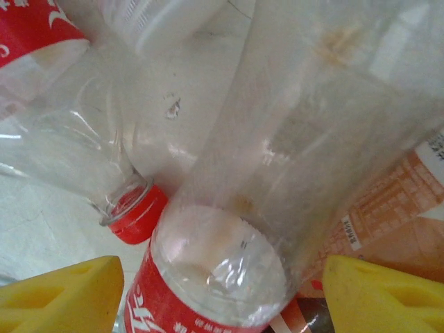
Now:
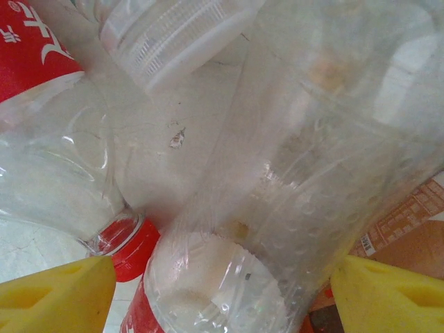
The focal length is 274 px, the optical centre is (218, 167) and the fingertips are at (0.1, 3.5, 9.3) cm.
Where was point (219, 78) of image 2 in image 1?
[211, 48]
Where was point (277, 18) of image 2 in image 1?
out of view
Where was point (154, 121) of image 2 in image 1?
[151, 92]
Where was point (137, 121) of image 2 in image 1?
[135, 92]
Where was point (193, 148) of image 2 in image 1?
[188, 119]
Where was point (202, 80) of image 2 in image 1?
[195, 50]
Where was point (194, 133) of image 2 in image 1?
[189, 104]
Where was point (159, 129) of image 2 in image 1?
[156, 100]
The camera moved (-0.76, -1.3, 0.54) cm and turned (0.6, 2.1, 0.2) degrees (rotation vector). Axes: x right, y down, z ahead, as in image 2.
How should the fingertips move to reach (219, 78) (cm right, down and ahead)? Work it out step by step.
In image 1: (211, 48)
Lens distortion: small
With the camera's turn undone = (211, 48) rotated by (-0.6, -2.1, -0.2) degrees = (201, 51)
Disparity in y = 51 - 78 = -27 px
Pixels from centre = 51 - 167 = -116 px
Depth = (focal length * move down - pixels from centre * move ahead) / disparity = (274 * (-1.3) - (-116) * 0.54) / (-27) = (-356.2 - (-62.64)) / (-27) = -293.56 / (-27) = 10.9 cm
Right of the camera = (x - centre x) * depth / focal length = (219 - 218) * 10.9 / 274 = 0.0 cm
Down from the camera = (y - centre y) * depth / focal length = (78 - 167) * 10.9 / 274 = -3.5 cm
From the fingertips = (right, down, depth) - fingertips = (0.0, -3.5, 10.9) - (0.1, 3.5, 9.3) = (-0.1, -7.0, 1.6) cm
Is that point where the fingertips would close? no
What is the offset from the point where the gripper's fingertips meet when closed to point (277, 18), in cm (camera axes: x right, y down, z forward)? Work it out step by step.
In image 1: out of view, so can't triangulate
Depth ~ 9.7 cm
Right of the camera = (x - centre x) * depth / focal length = (277 - 218) * 9.7 / 274 = 2.1 cm
Down from the camera = (y - centre y) * depth / focal length = (18 - 167) * 9.7 / 274 = -5.3 cm
From the fingertips = (right, down, depth) - fingertips = (2.1, -5.3, 9.7) - (0.1, 3.5, 9.3) = (2.0, -8.8, 0.4) cm
Is that point where the fingertips would close? no
